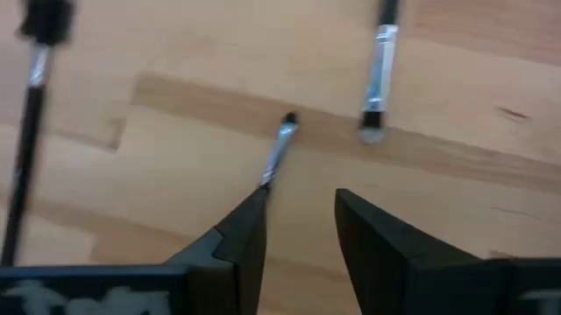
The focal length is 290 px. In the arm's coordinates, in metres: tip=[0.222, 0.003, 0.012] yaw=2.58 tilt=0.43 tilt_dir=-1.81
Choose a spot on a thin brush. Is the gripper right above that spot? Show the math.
Thin brush: pixel (278, 153)
Going straight down, the gripper lands at: (309, 197)
Gap right in the picture ≈ -0.015 m
Gap up in the picture ≈ 0.020 m
Picture right, in the arm's axes = (cos(yaw), sin(yaw)) = (cos(2.58), sin(2.58)) = (-0.846, 0.533)
Picture up, in the arm's axes = (-sin(yaw), cos(yaw)) = (-0.533, -0.846)
Move = gap right × picture right + gap up × picture up = -0.015 × (-0.846, 0.533) + 0.020 × (-0.533, -0.846) = (0.002, -0.025) m
Target = tip + move = (0.222, 0.003) + (0.002, -0.025) = (0.224, -0.022) m
Length of the move = √(0.002² + (-0.025)²) = 0.025 m
Lined up (within 0.02 m)? 0.025 ≥ 0.02, so no
